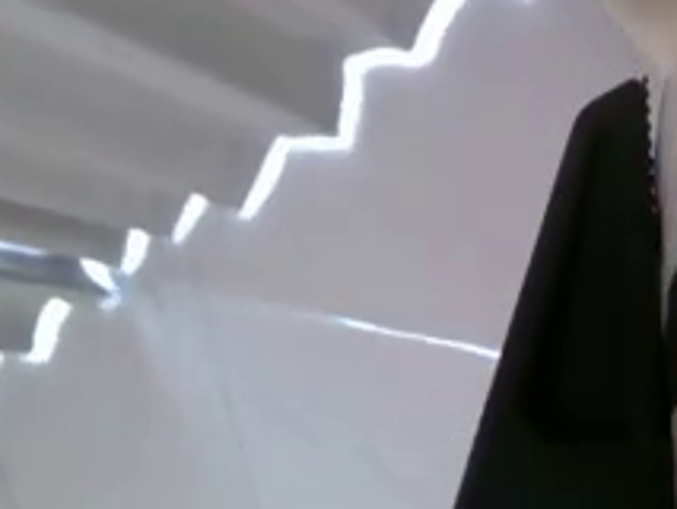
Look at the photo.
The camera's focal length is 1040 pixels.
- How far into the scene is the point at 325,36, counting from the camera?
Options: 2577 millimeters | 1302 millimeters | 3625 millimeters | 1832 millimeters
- 1302 millimeters
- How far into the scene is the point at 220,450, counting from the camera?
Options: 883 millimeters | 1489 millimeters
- 1489 millimeters
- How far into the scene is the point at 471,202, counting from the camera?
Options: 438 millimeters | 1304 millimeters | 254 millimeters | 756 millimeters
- 1304 millimeters
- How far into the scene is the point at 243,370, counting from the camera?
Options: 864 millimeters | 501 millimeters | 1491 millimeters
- 1491 millimeters
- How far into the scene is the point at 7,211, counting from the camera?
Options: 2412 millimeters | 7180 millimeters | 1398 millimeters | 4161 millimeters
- 1398 millimeters
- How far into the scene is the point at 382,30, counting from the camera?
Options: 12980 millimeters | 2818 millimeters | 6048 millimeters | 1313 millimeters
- 1313 millimeters
